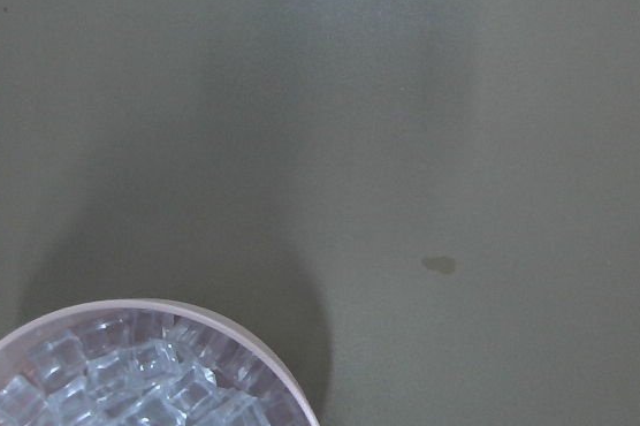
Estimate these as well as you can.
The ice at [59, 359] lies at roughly 29.0 cm from the camera.
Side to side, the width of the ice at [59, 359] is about 2.6 cm.
